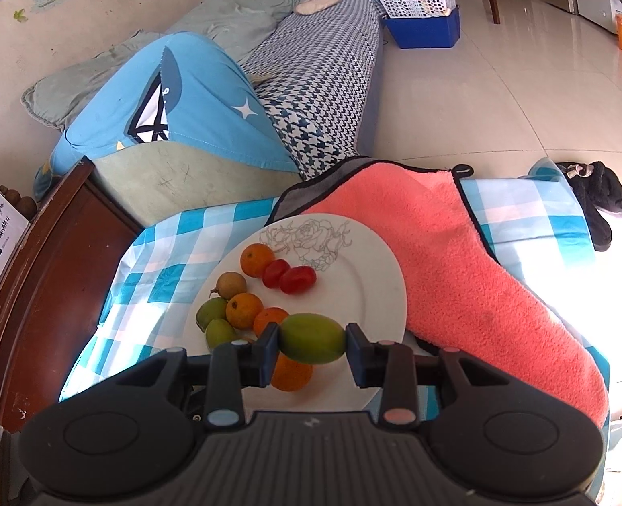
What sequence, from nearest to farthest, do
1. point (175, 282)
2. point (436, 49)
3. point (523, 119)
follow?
1. point (175, 282)
2. point (523, 119)
3. point (436, 49)

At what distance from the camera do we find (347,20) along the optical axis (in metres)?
0.794

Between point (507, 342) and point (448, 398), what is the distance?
9.9 cm

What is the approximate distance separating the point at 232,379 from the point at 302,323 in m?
0.064

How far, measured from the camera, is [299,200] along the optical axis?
12.58 inches

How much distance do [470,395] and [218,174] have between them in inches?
13.97

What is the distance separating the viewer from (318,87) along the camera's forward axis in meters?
0.497

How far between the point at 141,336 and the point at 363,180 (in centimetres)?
30.6

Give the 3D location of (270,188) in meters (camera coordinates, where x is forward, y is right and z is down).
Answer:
(0.363, -0.050, -0.079)

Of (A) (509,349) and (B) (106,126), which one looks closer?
(A) (509,349)

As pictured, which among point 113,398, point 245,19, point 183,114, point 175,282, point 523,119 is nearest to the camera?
point 113,398

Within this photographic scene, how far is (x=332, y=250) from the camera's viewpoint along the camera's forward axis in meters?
0.248

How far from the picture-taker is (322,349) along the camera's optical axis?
12.7cm

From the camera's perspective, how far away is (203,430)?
0.052m

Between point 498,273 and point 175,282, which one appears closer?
point 498,273

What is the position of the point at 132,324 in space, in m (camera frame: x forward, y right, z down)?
(0.336, -0.236, 0.093)

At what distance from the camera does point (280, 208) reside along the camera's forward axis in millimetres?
331

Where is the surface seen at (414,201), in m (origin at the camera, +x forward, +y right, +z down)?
(0.216, 0.079, -0.039)

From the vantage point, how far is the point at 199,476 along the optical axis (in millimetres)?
37

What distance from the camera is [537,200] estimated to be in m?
0.200

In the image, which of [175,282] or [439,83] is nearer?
[175,282]

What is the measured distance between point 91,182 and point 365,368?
0.527 meters

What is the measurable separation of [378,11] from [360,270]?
1.642 metres
